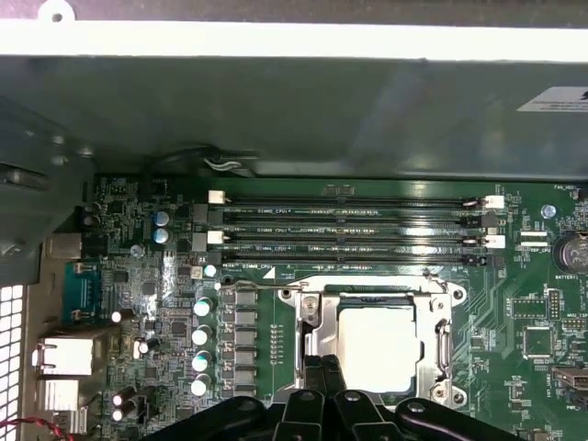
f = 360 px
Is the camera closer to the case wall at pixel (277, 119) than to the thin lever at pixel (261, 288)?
Yes.
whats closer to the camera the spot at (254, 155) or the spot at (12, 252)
The spot at (12, 252) is nearer the lens.
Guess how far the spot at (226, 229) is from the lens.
I'd say 19.7 centimetres.
